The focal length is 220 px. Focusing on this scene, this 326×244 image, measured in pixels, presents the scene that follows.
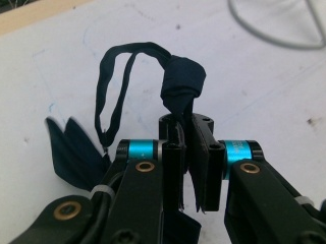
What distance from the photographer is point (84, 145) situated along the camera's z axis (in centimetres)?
17.2

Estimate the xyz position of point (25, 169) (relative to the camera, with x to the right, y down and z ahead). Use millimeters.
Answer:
(-103, 36, 166)

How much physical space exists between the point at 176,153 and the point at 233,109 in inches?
4.74

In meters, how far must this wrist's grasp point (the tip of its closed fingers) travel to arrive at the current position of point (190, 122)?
0.012

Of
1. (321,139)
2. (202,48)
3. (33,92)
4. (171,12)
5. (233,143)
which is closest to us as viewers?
(233,143)

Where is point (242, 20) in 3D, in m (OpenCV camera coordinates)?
(0.085, -0.108, 0.235)

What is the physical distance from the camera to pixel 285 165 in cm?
16.5

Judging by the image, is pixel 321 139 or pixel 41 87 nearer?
pixel 321 139

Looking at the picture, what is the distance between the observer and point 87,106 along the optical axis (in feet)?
0.626

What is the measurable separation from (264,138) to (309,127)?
0.131 feet

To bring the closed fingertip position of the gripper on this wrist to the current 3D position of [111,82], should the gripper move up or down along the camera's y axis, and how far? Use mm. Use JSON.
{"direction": "up", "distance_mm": 44}

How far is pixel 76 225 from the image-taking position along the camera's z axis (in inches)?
1.98

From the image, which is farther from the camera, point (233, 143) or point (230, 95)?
point (230, 95)

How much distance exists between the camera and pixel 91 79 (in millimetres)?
204

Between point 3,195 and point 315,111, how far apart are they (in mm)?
253

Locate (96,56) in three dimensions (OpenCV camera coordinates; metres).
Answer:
(-0.066, -0.065, 0.217)

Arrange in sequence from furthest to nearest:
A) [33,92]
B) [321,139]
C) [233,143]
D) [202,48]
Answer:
[202,48]
[33,92]
[321,139]
[233,143]

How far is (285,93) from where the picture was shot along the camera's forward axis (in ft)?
0.638

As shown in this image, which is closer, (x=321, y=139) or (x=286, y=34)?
(x=321, y=139)

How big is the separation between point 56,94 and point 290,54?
0.737ft

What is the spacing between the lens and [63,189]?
0.159 m

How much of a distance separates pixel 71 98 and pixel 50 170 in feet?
0.213

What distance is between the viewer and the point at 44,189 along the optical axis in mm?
159

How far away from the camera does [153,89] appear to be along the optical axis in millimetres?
198

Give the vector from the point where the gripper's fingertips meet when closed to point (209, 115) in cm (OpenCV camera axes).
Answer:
(2.9, -1.3, 7.2)

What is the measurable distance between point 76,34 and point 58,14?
0.041m

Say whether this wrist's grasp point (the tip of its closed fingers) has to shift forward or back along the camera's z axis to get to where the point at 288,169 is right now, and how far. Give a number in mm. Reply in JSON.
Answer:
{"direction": "forward", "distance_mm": 50}
